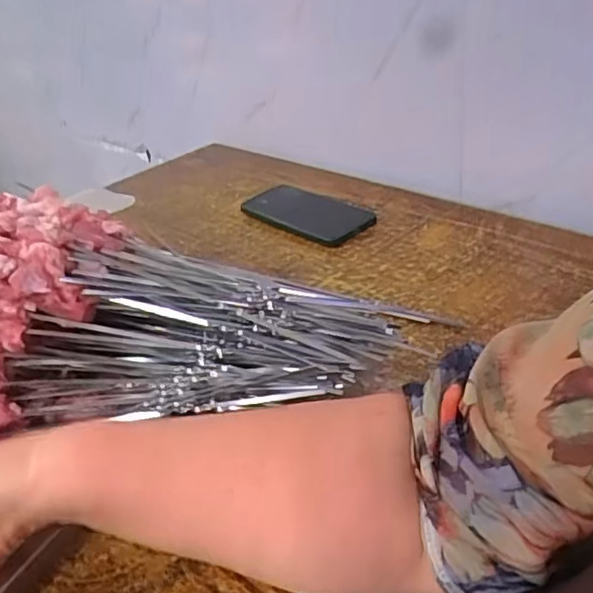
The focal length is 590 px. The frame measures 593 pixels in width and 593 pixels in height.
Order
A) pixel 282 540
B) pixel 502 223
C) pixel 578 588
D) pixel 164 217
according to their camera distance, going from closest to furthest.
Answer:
pixel 578 588
pixel 282 540
pixel 502 223
pixel 164 217

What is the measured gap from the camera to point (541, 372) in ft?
0.85

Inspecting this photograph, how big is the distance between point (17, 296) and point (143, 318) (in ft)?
0.29

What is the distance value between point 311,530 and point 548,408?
124 millimetres

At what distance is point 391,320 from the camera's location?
513mm

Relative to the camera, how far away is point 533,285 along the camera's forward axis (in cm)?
53.0

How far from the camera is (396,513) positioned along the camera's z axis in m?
0.29

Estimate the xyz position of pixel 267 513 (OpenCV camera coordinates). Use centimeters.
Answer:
(-1.4, 10.4, 28.2)

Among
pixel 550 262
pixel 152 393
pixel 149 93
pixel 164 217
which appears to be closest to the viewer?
pixel 152 393

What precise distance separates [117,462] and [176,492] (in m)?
0.03

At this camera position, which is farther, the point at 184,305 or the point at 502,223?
the point at 502,223

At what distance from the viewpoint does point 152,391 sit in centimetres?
40.0

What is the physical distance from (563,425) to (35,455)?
0.24 m

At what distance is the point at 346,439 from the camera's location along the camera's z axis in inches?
11.63

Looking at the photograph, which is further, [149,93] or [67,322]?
[149,93]

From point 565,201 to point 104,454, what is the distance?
0.53m

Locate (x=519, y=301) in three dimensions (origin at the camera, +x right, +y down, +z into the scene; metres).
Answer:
(0.195, 0.004, 0.512)

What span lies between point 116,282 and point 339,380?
179 mm

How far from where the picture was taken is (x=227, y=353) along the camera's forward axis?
40.6 cm

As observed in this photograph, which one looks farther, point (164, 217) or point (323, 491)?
point (164, 217)

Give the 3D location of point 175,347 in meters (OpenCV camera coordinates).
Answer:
(-0.085, 0.036, 0.410)

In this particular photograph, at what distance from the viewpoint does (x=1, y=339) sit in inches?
16.48

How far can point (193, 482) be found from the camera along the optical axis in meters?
0.28
